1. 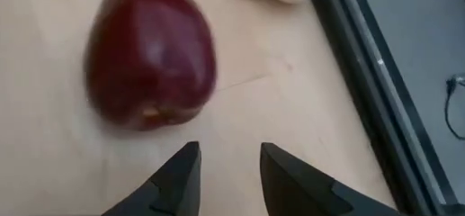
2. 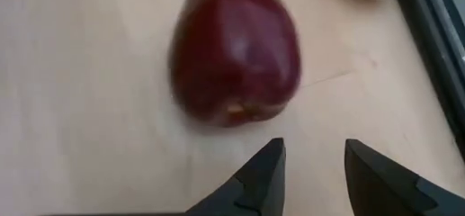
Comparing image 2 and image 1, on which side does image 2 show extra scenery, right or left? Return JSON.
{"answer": "left"}

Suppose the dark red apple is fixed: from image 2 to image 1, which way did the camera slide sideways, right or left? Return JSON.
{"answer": "right"}

